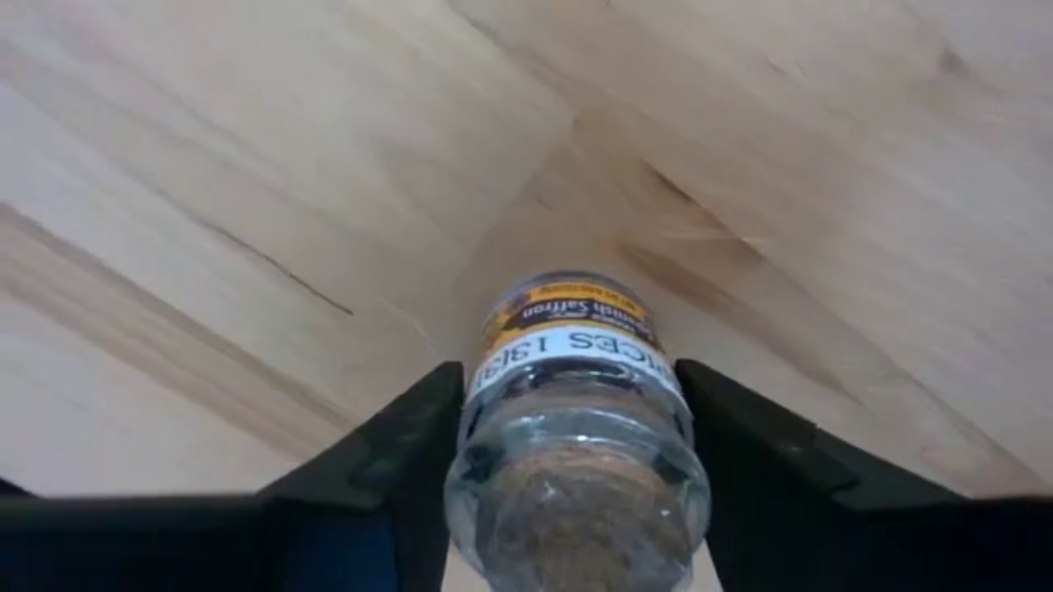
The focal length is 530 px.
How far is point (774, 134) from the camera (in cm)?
9.9
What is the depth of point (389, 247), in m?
0.11
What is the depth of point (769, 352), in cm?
11.8
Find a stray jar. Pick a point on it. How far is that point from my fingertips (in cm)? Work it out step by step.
Where the fingertips would meet: at (576, 385), depth ~ 10.9 cm
Stray jar: at (579, 485), depth ~ 6.9 cm
Forward = object depth - fingertip depth = 6.9 - 10.9 = -4.0 cm
Right of the fingertips ~ -0.3 cm
Down from the fingertips ~ 0.6 cm
Straight-line distance = sqrt(forward**2 + right**2 + down**2) = sqrt((-4.0)**2 + (-0.3)**2 + 0.6**2) = 4.1 cm
